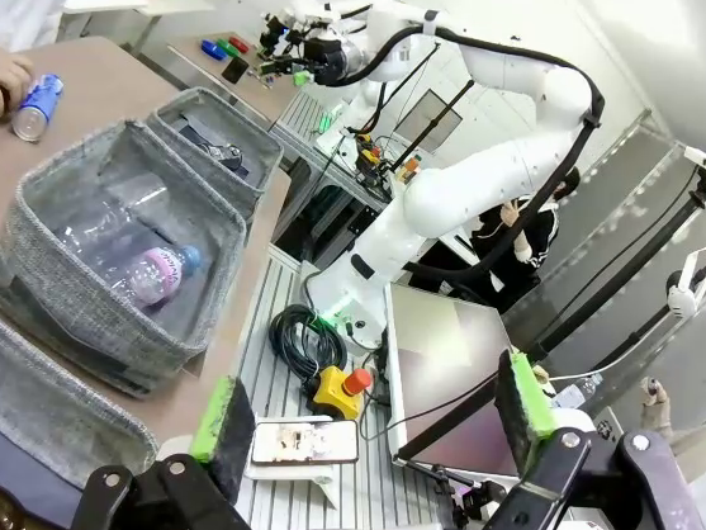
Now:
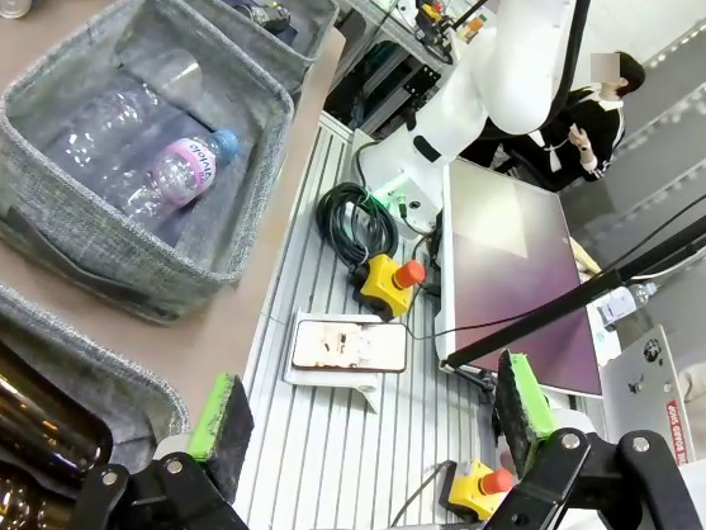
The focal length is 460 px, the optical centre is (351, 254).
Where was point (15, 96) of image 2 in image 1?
[28, 186]
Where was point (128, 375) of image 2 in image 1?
[110, 418]
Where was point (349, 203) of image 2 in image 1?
[299, 323]
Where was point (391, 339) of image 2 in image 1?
[343, 433]
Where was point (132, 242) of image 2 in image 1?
[117, 313]
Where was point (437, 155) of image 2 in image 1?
[372, 271]
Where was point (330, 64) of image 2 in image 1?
[277, 199]
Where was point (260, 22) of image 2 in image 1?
[216, 159]
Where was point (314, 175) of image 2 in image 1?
[266, 300]
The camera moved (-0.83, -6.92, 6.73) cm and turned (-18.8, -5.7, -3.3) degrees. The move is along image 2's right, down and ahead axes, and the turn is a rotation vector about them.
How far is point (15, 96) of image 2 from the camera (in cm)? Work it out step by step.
In image 1: (28, 186)
Lens distortion: too large to triangulate
Estimated depth ≈ 23.8 cm
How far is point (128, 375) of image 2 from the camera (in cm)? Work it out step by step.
In image 1: (110, 418)
Lens distortion: too large to triangulate
Estimated depth ≈ 26.1 cm
